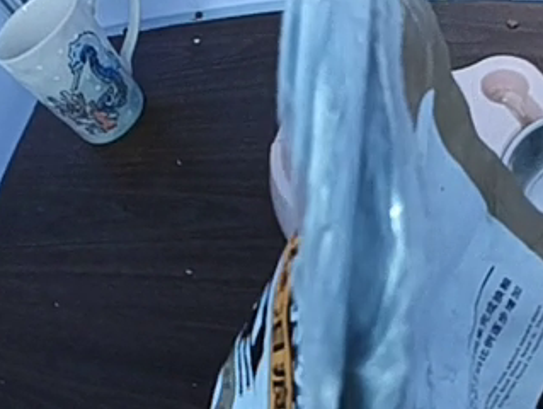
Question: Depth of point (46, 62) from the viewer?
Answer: About 17.9in from the camera.

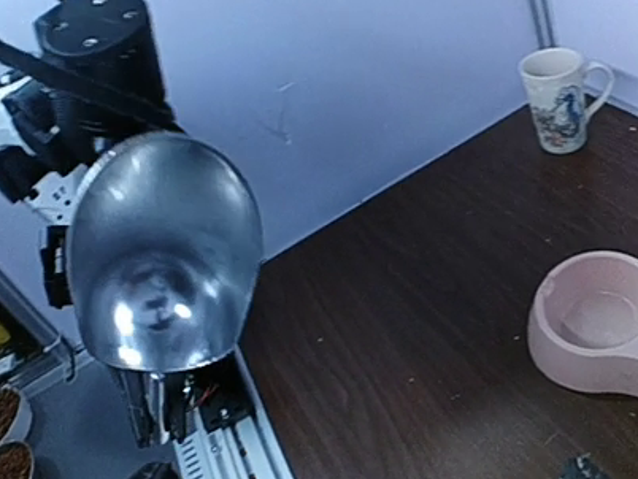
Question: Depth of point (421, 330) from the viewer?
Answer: About 24.8in from the camera.

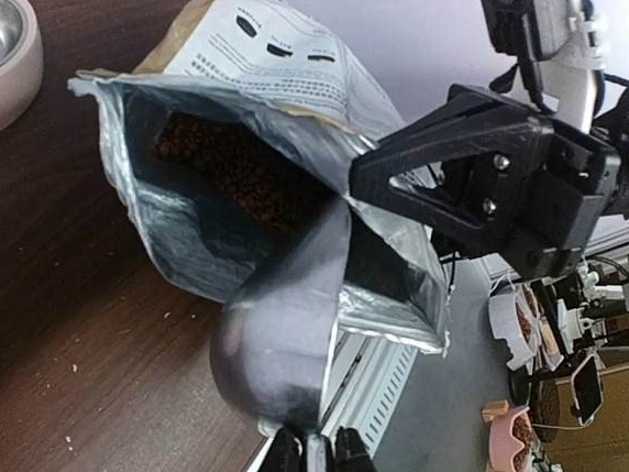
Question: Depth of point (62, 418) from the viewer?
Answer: About 7.4in from the camera.

